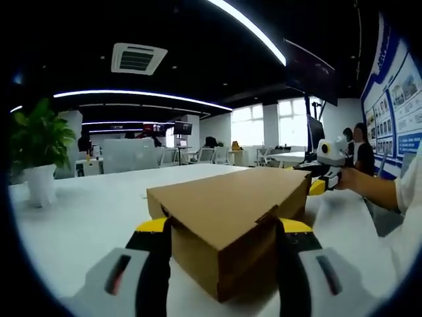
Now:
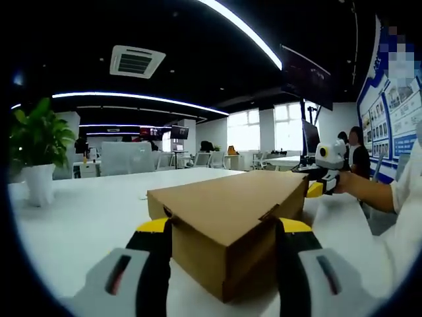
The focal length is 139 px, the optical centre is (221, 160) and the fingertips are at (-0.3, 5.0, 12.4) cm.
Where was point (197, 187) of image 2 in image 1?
[197, 185]
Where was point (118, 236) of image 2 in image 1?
[119, 235]
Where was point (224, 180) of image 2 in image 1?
[225, 178]
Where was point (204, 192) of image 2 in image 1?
[204, 190]
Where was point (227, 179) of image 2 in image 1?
[227, 177]
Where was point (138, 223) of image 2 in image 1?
[138, 223]
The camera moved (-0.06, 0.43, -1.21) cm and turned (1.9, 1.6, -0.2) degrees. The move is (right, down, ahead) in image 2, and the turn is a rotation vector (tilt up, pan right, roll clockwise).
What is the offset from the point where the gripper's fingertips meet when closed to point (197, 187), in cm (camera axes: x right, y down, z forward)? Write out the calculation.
Same point in image 1: (197, 185)
Lens distortion: small
Without the rotation = (197, 185) rotated by (-1.9, -1.6, 0.2) degrees = (193, 190)
Shift in x = 193 - 197 = -4 px, too small to triangulate
Estimated depth ≈ 18.9 cm
Right of the camera = (x - centre x) × depth / focal length = (197 - 221) × 18.9 / 139 = -3.3 cm
Down from the camera = (y - centre y) × depth / focal length = (187 - 160) × 18.9 / 139 = 3.7 cm
From the fingertips = (right, down, depth) - fingertips = (-3.3, 3.7, 18.9) - (-0.3, 5.0, 12.4) = (-3.0, -1.3, 6.5) cm
If I closed now, would that point be between the fingertips? no
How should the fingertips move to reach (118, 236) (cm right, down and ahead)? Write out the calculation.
Same point in image 1: (119, 235)
Lens distortion: too large to triangulate
Estimated depth ≈ 17.4 cm
Right of the camera ≈ -19.0 cm
Down from the camera ≈ 14.0 cm
From the fingertips = (right, down, depth) - fingertips = (-19.0, 14.0, 17.4) - (-0.3, 5.0, 12.4) = (-18.7, 9.0, 5.0) cm
If I closed now, would that point be between the fingertips? no
